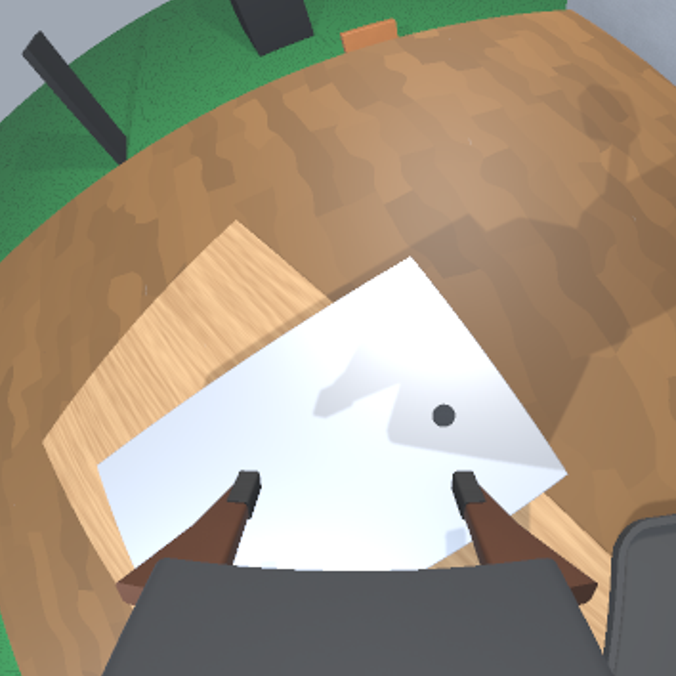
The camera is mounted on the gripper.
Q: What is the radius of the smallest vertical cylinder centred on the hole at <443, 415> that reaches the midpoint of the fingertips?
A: 0.046 m
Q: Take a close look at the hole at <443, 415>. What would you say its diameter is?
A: 0.011 m
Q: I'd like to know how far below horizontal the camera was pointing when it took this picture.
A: 65 degrees
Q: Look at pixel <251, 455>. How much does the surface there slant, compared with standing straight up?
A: 90 degrees
